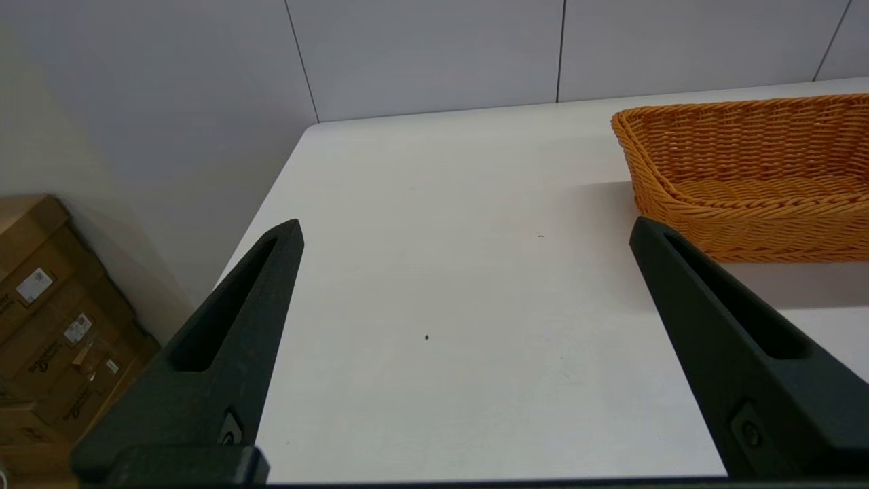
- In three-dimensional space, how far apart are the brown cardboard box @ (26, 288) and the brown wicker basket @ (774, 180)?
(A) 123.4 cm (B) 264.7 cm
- A
